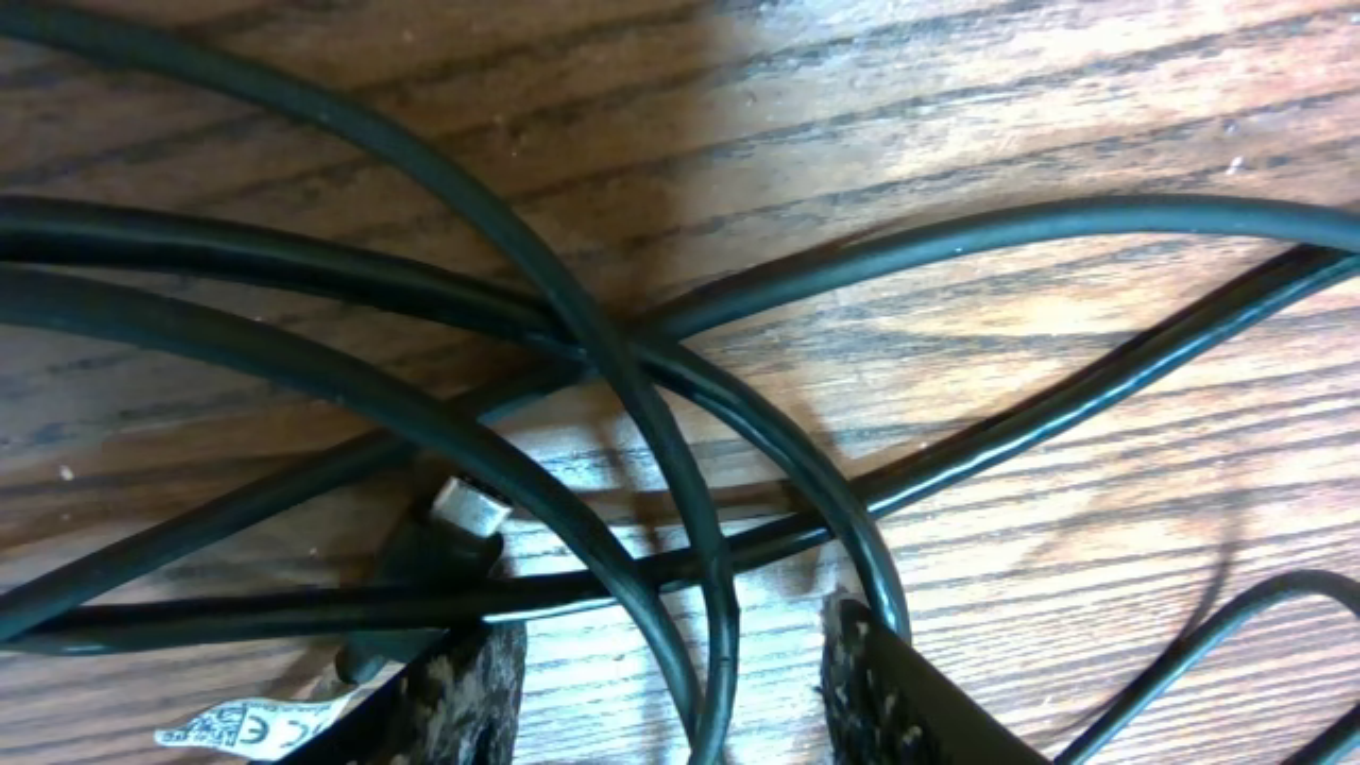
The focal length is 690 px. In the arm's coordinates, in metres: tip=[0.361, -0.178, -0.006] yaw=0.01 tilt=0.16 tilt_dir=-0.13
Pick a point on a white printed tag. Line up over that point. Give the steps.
White printed tag: pixel (245, 729)
Spot straight below the gripper: (675, 628)
Offset right in the picture ≈ -0.060 m
Offset up in the picture ≈ -0.012 m
Picture right, in the arm's axes = (cos(yaw), sin(yaw)) = (cos(0.01), sin(0.01)) = (1.000, 0.010)
Picture up, in the arm's axes = (-sin(yaw), cos(yaw)) = (-0.010, 1.000)
Move = offset right · picture right + offset up · picture up = -0.060 · (1.000, 0.010) + (-0.012) · (-0.010, 1.000) = (-0.060, -0.013) m
New position = tip + move = (0.361, -0.178) + (-0.060, -0.013) = (0.301, -0.191) m
Distance to move = √((-0.060)² + (-0.013)²) = 0.061 m
Lined up to begin with (within 0.02 m)? 0.061 ≥ 0.02, so no
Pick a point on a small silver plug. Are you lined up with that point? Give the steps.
Small silver plug: pixel (464, 511)
Spot straight below the gripper: (675, 628)
Offset right in the picture ≈ -0.025 m
Offset up in the picture ≈ 0.023 m
Picture right, in the arm's axes = (cos(yaw), sin(yaw)) = (cos(0.01), sin(0.01)) = (1.000, 0.010)
Picture up, in the arm's axes = (-sin(yaw), cos(yaw)) = (-0.010, 1.000)
Move = offset right · picture right + offset up · picture up = -0.025 · (1.000, 0.010) + 0.023 · (-0.010, 1.000) = (-0.025, 0.023) m
New position = tip + move = (0.361, -0.178) + (-0.025, 0.023) = (0.336, -0.155) m
Distance to move = √((-0.025)² + 0.023²) = 0.034 m
Lined up (within 0.02 m)? 0.034 ≥ 0.02, so no
